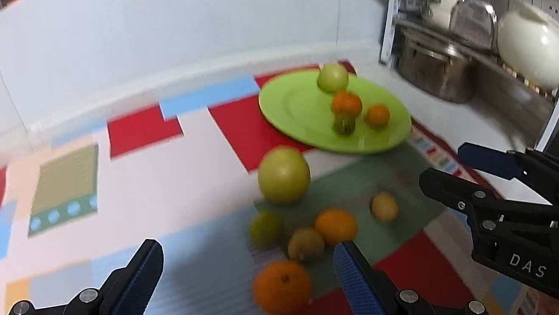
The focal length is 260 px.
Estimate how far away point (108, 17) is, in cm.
27.6
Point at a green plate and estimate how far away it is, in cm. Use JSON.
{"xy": [292, 102], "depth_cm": 37.0}
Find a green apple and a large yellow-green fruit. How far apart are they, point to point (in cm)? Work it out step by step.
Green apple: pixel (332, 79), depth: about 36.8 cm
Large yellow-green fruit: pixel (283, 169), depth: about 22.3 cm
Gap in the image plane: about 17.2 cm
Depth gap = 36.8 - 22.3 = 14.5 cm
Distance = sqrt(gap in the image plane^2 + depth gap^2) = sqrt(17.2^2 + 14.5^2) = 22.5 cm
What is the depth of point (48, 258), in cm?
20.3
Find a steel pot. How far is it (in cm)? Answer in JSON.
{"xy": [432, 65], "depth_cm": 37.0}
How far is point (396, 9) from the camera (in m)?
0.40
